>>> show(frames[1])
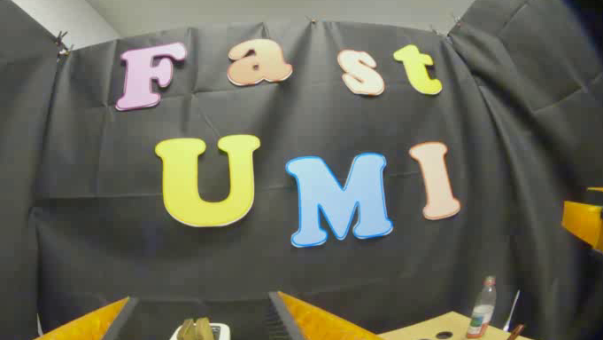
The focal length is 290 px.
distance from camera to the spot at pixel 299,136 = 951 millimetres
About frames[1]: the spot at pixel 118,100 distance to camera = 909 millimetres
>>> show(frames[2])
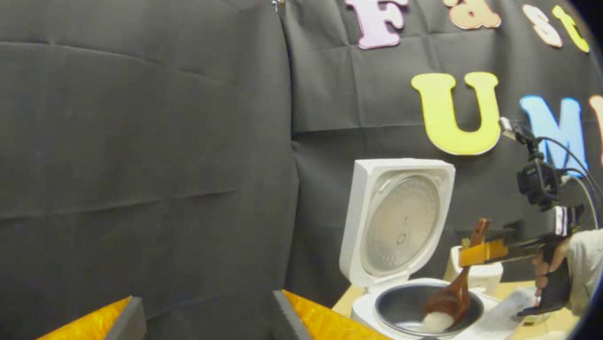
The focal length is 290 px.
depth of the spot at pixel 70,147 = 443 millimetres
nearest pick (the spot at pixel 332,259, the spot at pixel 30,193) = the spot at pixel 30,193
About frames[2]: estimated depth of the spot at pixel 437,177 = 535 millimetres
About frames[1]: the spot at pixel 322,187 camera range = 911 millimetres
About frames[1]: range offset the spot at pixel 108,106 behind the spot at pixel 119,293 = 191 millimetres
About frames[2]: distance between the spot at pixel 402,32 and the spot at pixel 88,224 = 1357 millimetres
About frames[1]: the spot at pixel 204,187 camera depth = 864 millimetres
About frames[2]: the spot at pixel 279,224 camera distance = 1153 millimetres
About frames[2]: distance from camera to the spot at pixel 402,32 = 1043 millimetres
